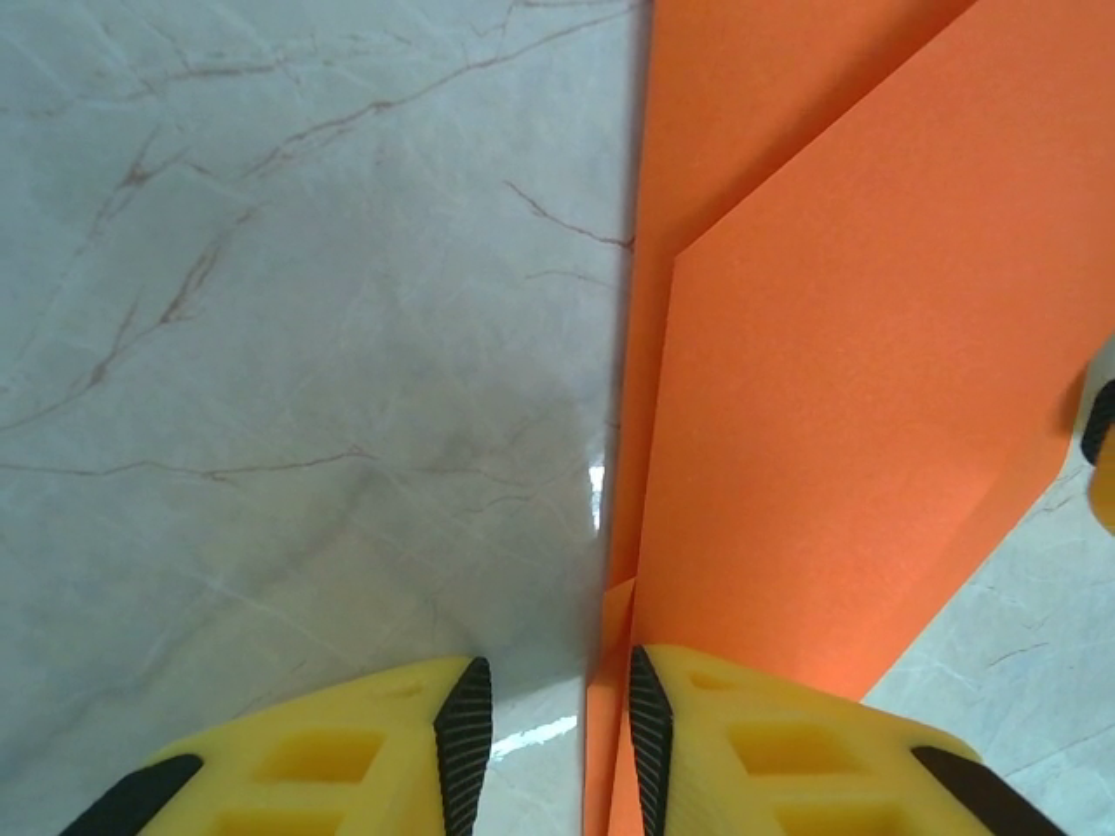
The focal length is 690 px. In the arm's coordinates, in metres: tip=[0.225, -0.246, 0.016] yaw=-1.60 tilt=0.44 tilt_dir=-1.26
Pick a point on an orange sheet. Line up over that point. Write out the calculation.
Orange sheet: pixel (889, 321)
Going straight down, the gripper lands at: (545, 668)
Gap right in the image ≈ 0.053 m
Gap up in the image ≈ 0.046 m
Image right, in the arm's axes = (cos(yaw), sin(yaw)) = (cos(-1.60), sin(-1.60)) = (-0.029, -1.000)
Image up, in the arm's axes = (-sin(yaw), cos(yaw)) = (1.000, -0.029)
Move = gap right × image right + gap up × image up = 0.053 × (-0.029, -1.000) + 0.046 × (1.000, -0.029) = (0.044, -0.054) m
Goal = tip + move = (0.225, -0.246) + (0.044, -0.054) = (0.269, -0.300) m
Distance to move = √(0.044² + (-0.054)²) = 0.070 m
Lined up to begin with (within 0.02 m)? 0.070 ≥ 0.02, so no
